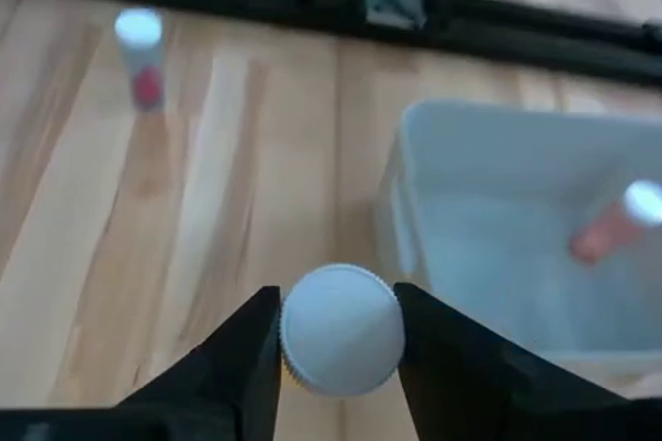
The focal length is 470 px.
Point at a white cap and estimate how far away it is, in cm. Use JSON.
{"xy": [341, 328], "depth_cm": 9.5}
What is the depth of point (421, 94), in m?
0.38
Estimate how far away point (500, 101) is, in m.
0.39
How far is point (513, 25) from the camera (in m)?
0.43
